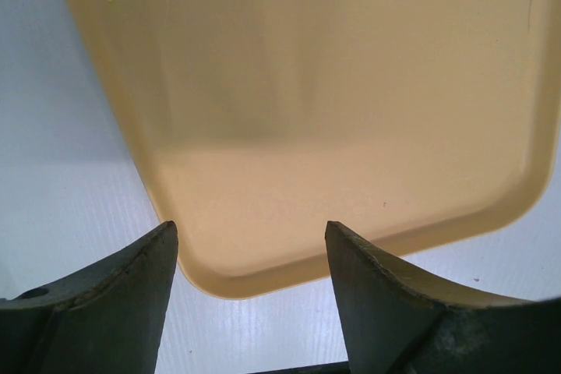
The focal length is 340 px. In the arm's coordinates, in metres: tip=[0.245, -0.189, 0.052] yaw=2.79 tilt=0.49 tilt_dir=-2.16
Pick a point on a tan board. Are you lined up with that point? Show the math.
Tan board: at (359, 112)
Going straight down, the gripper lands at: (242, 188)
Gap right in the image: about 0.063 m
Gap up in the image: about 0.041 m
Image right, in the arm's axes = (cos(yaw), sin(yaw)) = (cos(2.79), sin(2.79)) = (-0.939, 0.344)
Image up, in the arm's axes = (-sin(yaw), cos(yaw)) = (-0.344, -0.939)
Move = gap right * image right + gap up * image up = 0.063 * (-0.939, 0.344) + 0.041 * (-0.344, -0.939) = (-0.073, -0.017) m
New position = tip + move = (0.245, -0.189) + (-0.073, -0.017) = (0.172, -0.206) m
Length of the move = sqrt((-0.073)^2 + (-0.017)^2) = 0.075 m
Lined up (within 0.02 m)? 0.075 >= 0.02, so no
